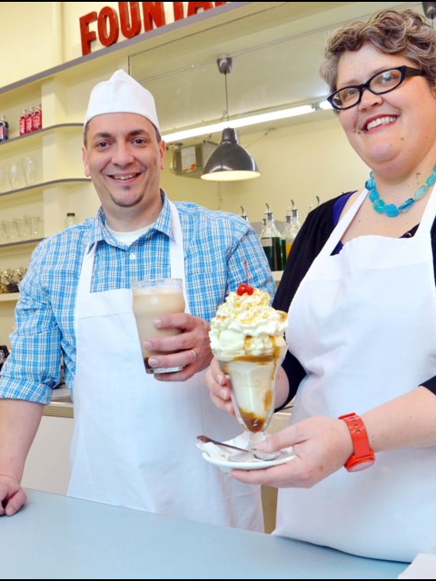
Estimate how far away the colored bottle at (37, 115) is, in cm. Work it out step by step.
Edges: (36, 103), (37, 130)
True size across the view ≈ 17.5 cm
Size in the image = √((37 − 36)² + (130 − 103)²) = 27 px
Focal length ≈ 660 px
Depth = focal length × true size / size in the image = 660 × 17.5 / 27 = 427.8 cm
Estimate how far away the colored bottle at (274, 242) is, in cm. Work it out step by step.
Edges: (266, 204), (280, 271)
True size across the view ≈ 34.8 cm
Size in the image = √((280 − 266)² + (271 − 204)²) = 68 px
Depth = focal length × true size / size in the image = 660 × 34.8 / 68 = 337.8 cm
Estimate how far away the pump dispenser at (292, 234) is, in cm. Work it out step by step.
Edges: (292, 200), (286, 261)
True size across the view ≈ 31.3 cm
Size in the image = √((292 − 286)² + (261 − 200)²) = 61 px
Depth = focal length × true size / size in the image = 660 × 31.3 / 61 = 338.7 cm
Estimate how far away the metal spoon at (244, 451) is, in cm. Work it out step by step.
Edges: (197, 439), (280, 457)
True size across the view ≈ 12.0 cm
Size in the image = √((280 − 197)² + (457 − 439)²) = 85 px
Depth = focal length × true size / size in the image = 660 × 12.0 / 85 = 93.2 cm
